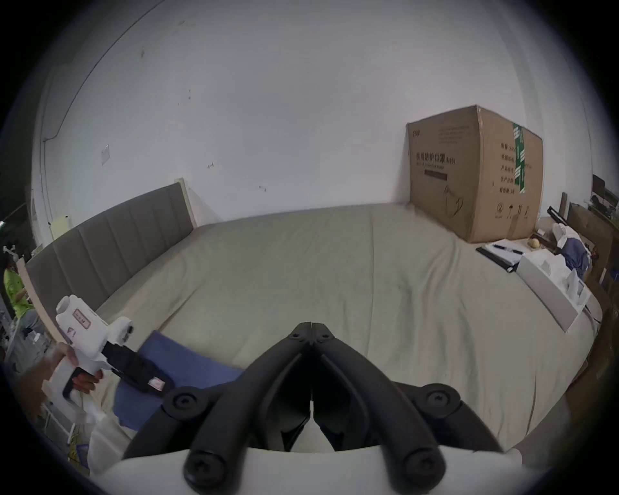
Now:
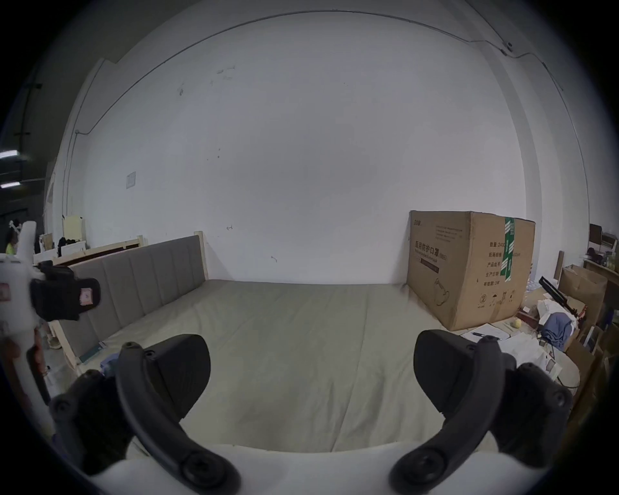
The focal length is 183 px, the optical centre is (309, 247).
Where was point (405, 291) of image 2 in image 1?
[410, 208]
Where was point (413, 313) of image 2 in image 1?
[424, 225]
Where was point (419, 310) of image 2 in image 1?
[430, 223]
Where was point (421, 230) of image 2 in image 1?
[421, 139]
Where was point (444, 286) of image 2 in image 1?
[455, 193]
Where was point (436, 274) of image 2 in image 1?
[445, 182]
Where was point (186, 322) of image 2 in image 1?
[171, 269]
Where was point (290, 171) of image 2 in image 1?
[269, 93]
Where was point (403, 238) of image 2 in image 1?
[402, 153]
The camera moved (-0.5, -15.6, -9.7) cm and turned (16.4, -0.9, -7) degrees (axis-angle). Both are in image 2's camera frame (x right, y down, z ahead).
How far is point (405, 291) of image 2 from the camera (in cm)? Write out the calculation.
Same point in image 1: (410, 208)
Lens distortion: too large to triangulate
Estimated depth ≈ 101.7 cm
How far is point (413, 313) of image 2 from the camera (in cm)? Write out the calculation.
Same point in image 1: (424, 225)
Lens distortion: too large to triangulate
Estimated depth ≈ 76.3 cm
